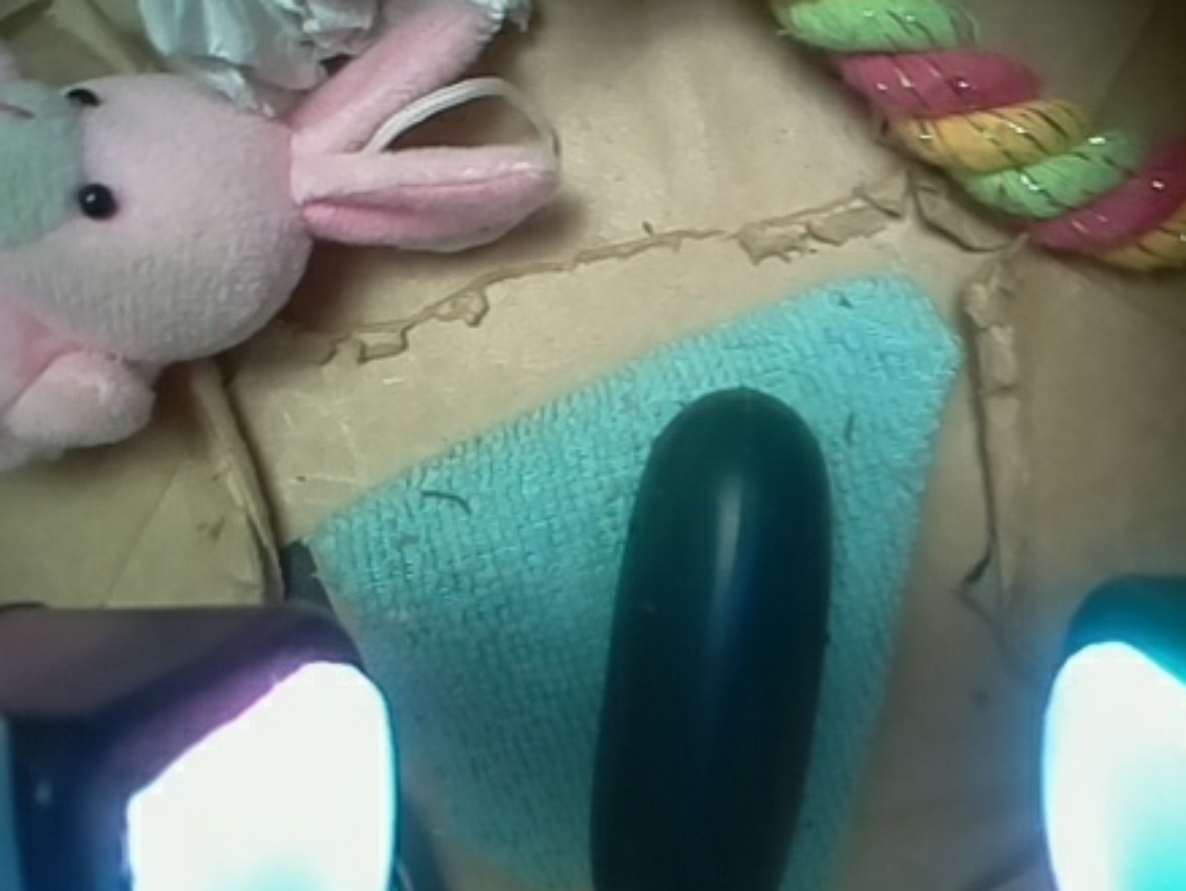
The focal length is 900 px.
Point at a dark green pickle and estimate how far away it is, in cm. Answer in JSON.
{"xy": [729, 553], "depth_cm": 10.2}
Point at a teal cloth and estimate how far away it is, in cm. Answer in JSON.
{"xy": [469, 575], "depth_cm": 12.9}
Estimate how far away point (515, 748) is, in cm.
12.9
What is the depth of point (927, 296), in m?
0.13
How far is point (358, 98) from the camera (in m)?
0.12
